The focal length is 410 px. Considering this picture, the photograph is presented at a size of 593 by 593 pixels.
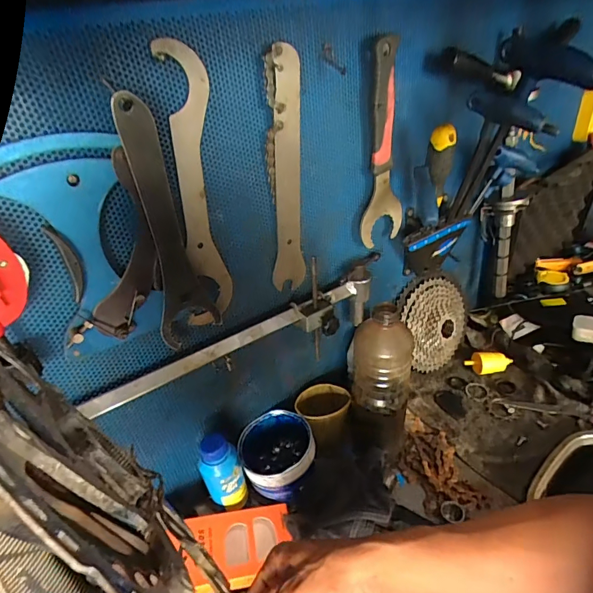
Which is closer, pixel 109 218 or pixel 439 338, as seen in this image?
pixel 109 218

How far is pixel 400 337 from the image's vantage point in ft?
1.60

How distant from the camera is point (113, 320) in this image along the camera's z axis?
0.39 meters

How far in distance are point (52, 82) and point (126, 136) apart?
2.47 inches

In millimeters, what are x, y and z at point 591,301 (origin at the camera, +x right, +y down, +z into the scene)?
(557, 10, 771)

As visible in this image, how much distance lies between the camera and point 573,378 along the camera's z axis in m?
0.66

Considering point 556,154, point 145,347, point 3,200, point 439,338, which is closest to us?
point 3,200

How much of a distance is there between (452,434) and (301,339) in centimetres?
28.0

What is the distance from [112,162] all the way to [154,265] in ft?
0.32

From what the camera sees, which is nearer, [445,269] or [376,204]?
[376,204]

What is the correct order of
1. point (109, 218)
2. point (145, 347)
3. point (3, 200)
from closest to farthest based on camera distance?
point (3, 200)
point (109, 218)
point (145, 347)

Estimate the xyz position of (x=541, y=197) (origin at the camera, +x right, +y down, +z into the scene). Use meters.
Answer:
(0.420, -0.170, 0.701)

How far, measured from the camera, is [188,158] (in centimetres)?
38.7

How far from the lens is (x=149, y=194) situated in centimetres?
35.3

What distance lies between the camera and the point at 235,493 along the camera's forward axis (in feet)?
1.73

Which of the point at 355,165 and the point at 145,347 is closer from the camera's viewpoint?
the point at 145,347

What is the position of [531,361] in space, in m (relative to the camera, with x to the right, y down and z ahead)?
(0.419, 0.116, 0.728)

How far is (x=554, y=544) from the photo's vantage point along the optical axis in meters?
0.34

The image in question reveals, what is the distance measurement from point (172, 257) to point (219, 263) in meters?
0.07

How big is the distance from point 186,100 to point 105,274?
0.571 feet

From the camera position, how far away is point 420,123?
558 mm

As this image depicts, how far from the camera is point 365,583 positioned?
363mm

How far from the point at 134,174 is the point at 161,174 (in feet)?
0.07
